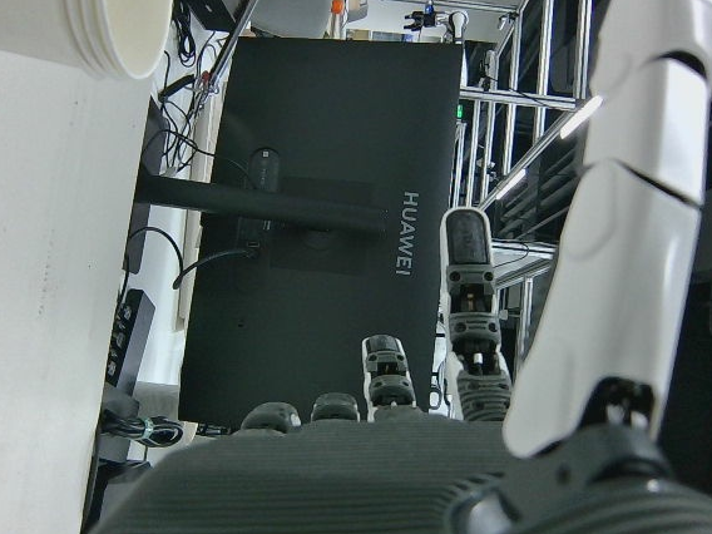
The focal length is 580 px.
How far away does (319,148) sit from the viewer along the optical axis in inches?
30.06

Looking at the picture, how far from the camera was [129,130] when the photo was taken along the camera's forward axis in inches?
21.83

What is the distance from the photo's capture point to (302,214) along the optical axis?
0.670m

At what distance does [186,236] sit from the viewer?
1.006 meters

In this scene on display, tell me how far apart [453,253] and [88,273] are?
0.389 metres

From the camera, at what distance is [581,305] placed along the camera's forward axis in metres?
0.087

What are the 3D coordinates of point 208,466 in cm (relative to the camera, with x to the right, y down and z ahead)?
(-2.4, 3.2, 9.3)

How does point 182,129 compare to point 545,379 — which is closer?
point 545,379

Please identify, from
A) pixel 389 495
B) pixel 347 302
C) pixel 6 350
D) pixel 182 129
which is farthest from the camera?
pixel 182 129

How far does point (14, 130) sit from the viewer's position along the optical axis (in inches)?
14.79

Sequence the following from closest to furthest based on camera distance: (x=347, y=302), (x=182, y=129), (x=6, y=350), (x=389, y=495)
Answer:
(x=389, y=495)
(x=6, y=350)
(x=347, y=302)
(x=182, y=129)

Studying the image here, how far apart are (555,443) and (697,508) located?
0.019 metres

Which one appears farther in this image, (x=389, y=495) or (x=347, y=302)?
(x=347, y=302)

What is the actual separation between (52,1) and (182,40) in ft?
2.352

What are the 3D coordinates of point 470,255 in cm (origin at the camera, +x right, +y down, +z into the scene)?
(4.2, -0.4, 21.5)

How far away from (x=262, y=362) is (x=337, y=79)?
1.261 feet

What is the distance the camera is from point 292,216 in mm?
670

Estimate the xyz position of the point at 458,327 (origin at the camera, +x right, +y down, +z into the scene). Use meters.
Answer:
(0.036, 0.021, 0.205)

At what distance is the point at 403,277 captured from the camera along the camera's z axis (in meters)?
0.727

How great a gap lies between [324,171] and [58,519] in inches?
19.01

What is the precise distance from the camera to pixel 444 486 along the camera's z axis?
3.45 inches

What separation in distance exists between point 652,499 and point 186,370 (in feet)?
2.413

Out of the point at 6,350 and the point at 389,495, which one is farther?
the point at 6,350
